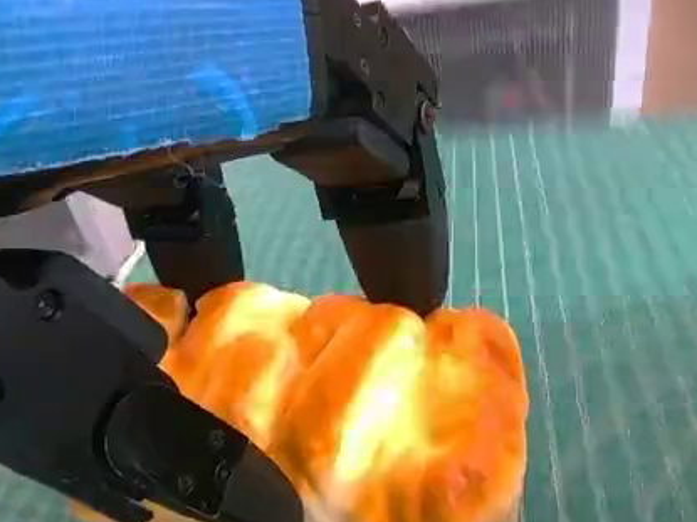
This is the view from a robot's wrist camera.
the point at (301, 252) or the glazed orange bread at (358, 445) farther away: the point at (301, 252)
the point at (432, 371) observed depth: 15.0 cm
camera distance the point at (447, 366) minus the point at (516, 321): -7.5 cm
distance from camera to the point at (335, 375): 14.0 cm
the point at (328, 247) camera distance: 28.2 cm
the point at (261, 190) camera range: 33.7 cm
